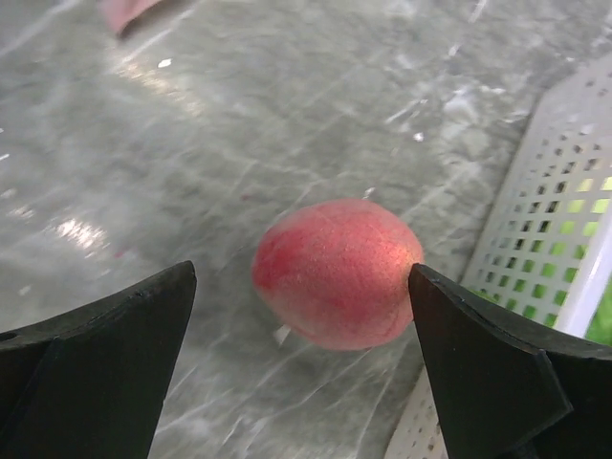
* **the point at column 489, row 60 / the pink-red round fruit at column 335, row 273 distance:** 18.0 centimetres
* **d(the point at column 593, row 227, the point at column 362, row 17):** 15.2 centimetres
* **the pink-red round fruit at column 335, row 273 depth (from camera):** 14.6 centimetres
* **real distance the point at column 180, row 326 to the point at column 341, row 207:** 8.0 centimetres
